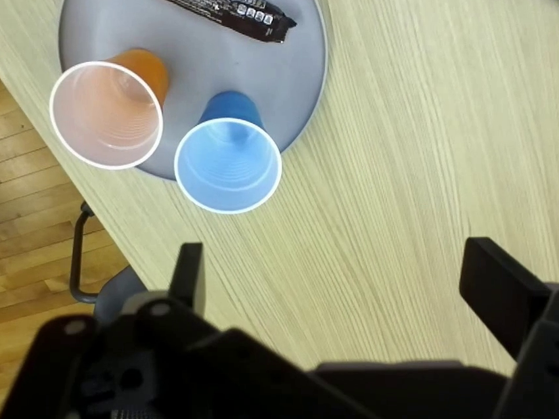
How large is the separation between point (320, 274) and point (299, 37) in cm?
28.6

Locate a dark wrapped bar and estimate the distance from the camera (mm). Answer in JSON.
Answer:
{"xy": [219, 5], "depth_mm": 446}

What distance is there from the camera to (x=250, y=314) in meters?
0.634

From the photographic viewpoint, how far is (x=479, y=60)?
1.619 ft

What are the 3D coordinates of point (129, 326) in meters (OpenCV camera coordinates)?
(-0.036, 0.028, 0.113)

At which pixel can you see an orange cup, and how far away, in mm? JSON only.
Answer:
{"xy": [107, 115], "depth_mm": 442}

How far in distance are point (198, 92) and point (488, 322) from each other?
407 millimetres

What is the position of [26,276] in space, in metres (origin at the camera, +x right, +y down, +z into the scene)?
(-0.903, 0.239, 1.657)

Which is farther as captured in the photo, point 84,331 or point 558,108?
point 558,108

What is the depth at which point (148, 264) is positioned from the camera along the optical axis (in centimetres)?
59.0

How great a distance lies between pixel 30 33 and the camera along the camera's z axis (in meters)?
0.463

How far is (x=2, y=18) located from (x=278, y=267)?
1.322 feet

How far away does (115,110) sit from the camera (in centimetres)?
45.7

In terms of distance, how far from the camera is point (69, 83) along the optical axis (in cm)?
38.3

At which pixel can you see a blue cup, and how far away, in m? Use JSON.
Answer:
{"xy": [230, 168], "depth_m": 0.491}

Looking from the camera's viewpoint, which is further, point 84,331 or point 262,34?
point 262,34

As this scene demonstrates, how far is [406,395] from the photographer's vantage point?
9.2 cm

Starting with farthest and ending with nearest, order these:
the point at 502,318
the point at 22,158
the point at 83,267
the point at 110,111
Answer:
1. the point at 83,267
2. the point at 22,158
3. the point at 110,111
4. the point at 502,318

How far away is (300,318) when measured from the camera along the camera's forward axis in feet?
2.103

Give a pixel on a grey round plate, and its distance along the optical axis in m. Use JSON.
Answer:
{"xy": [101, 13], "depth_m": 0.454}

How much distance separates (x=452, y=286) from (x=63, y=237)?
135.9cm
